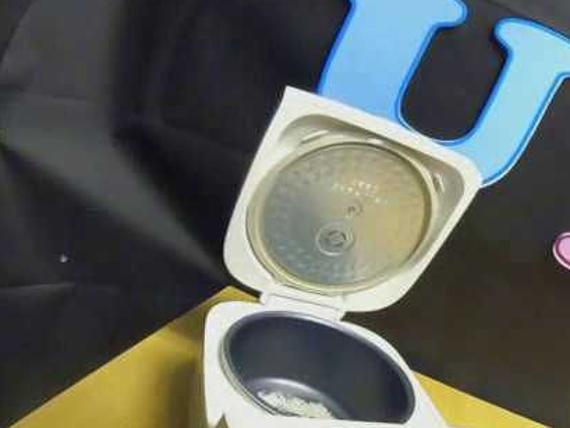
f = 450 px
Q: Which has the larger depth value, the spot at <220, 18> or the spot at <350, 377>?
A: The spot at <220, 18>.
Q: i need the depth for the spot at <268, 389>
A: 48.7 cm.
Q: Need the closer of the spot at <174, 395> and the spot at <276, 7> to the camera.
A: The spot at <174, 395>.
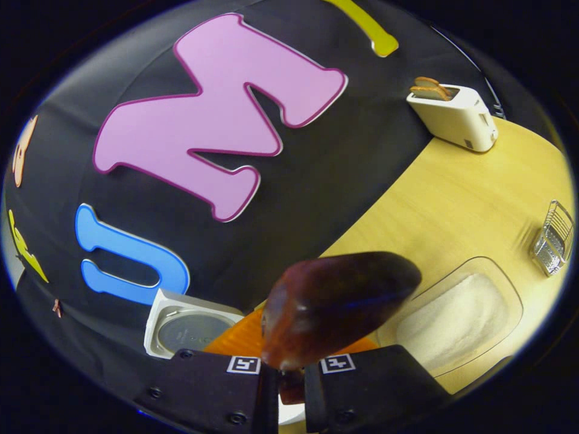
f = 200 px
Q: Which has the larger depth value, the spot at <163, 316> or the spot at <398, 178>?
A: The spot at <398, 178>.
Q: i need the depth for the spot at <178, 339>
A: 27.2 cm.
Q: Need the closer of the spot at <347, 176> and the spot at <186, 263> to the camera.
A: The spot at <186, 263>.
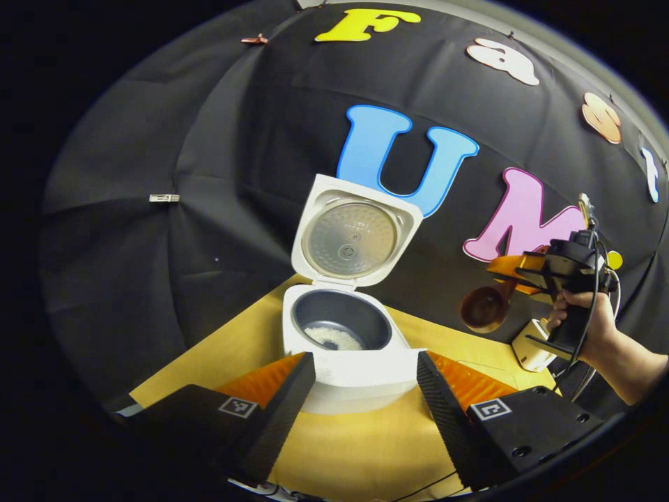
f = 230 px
Q: Which has the larger depth value, the spot at <484, 401> or the open rice cooker at <347, 335>?
A: The open rice cooker at <347, 335>.
Q: i need the depth for the spot at <520, 160>
A: 36.3 cm.
Q: Need the closer of the spot at <273, 378> and the spot at <513, 376> to the camera.
A: The spot at <273, 378>.
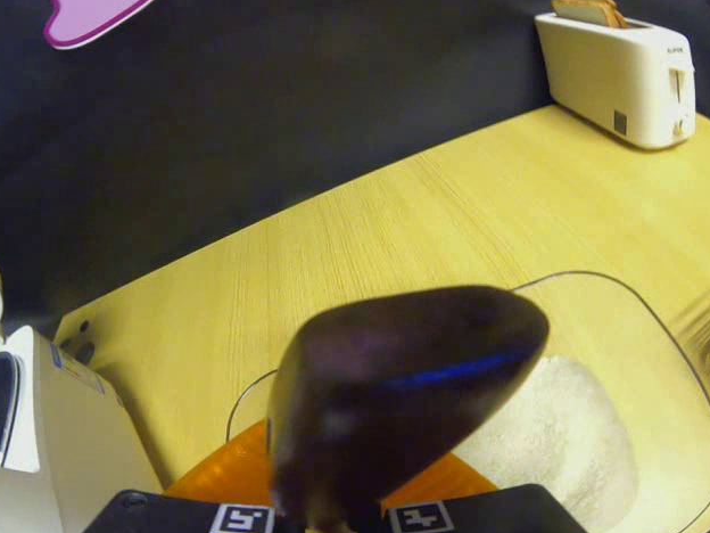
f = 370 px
Q: Which has the larger depth value, the dark wooden spoon at <401, 392> or the table at <382, 221>?
A: The table.
Q: i need the depth for the spot at <19, 275>
A: 33.4 cm.
Q: Need the closer of the spot at <414, 35> and the spot at <429, 84> to the camera.
A: The spot at <414, 35>.
